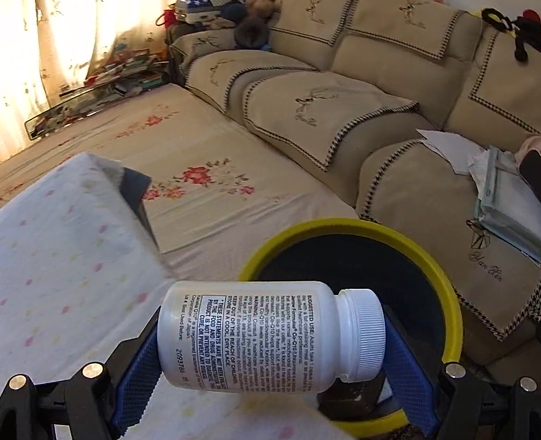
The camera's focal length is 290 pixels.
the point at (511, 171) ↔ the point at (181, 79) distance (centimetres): 214.7
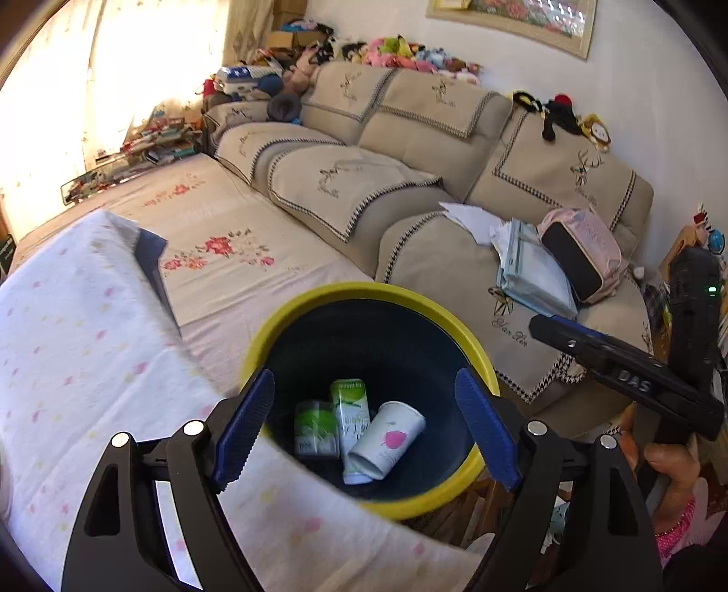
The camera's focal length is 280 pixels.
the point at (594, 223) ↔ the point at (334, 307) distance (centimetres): 89.0
